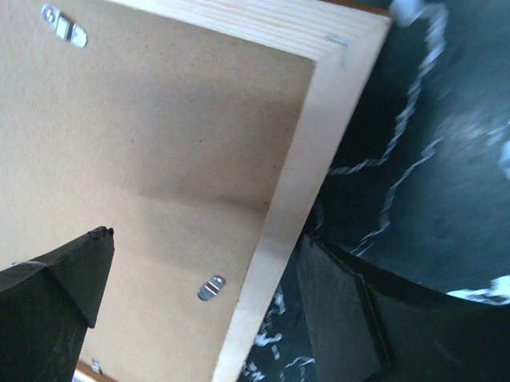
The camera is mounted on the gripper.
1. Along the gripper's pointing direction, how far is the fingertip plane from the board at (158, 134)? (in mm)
40 millimeters
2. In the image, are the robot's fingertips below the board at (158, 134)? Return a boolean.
true
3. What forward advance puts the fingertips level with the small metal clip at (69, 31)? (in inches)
2.7 inches
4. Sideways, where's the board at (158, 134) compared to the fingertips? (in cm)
left: 1.9 centimeters
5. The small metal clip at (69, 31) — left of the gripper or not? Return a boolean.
true
